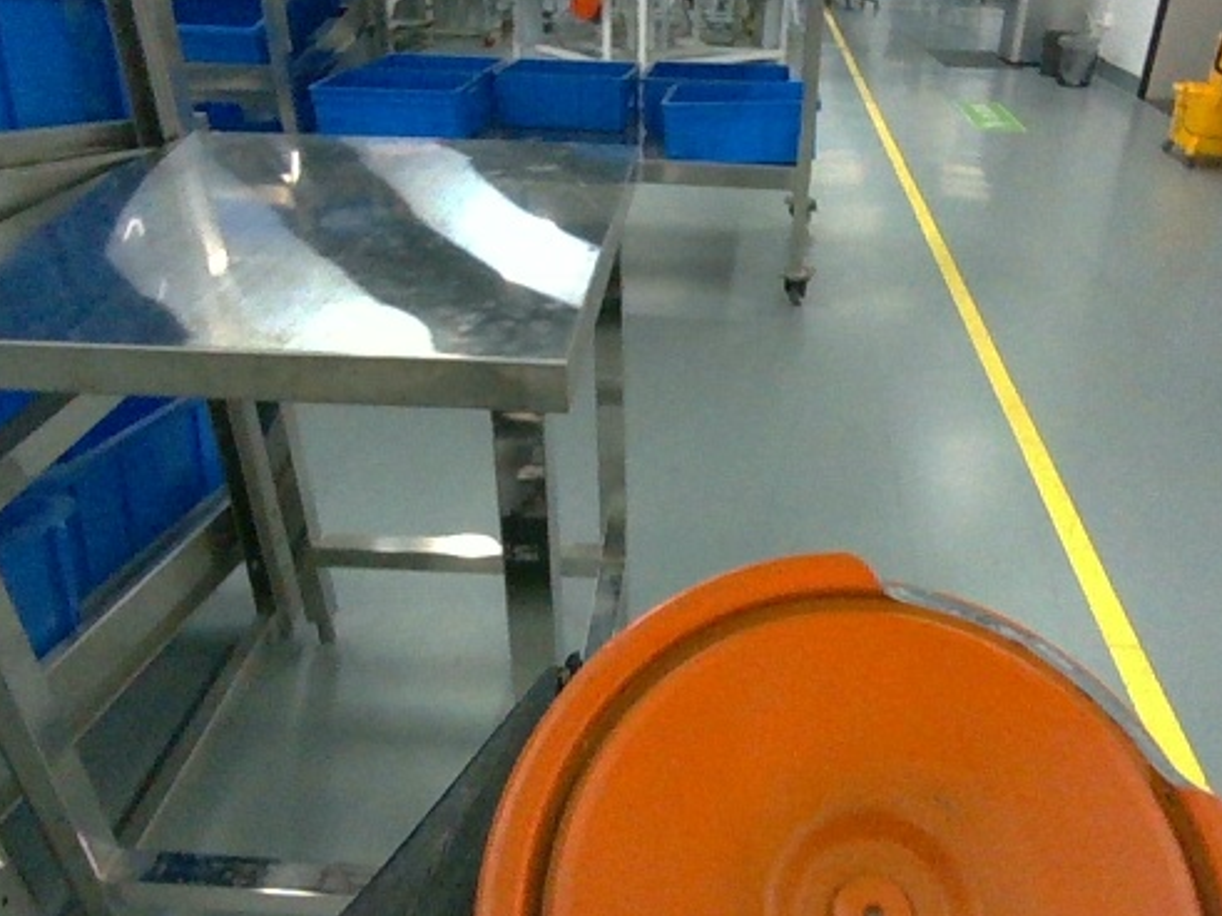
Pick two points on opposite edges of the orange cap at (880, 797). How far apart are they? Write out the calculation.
Physical size ≈ 4.8 cm
Edges: (503, 797), (1218, 797)
Apparent size = 1218 - 503 = 715 px
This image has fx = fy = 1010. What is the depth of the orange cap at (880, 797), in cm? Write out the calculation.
Depth = focal length * physical size / apparent size = 1010 * 4.8 / 715 = 6.8 cm
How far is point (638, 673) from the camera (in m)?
0.069
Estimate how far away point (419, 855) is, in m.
0.066
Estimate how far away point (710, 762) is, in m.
0.067
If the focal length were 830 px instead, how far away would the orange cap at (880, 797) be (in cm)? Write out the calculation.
Depth = focal length * physical size / apparent size = 830 * 4.8 / 715 = 5.6 cm
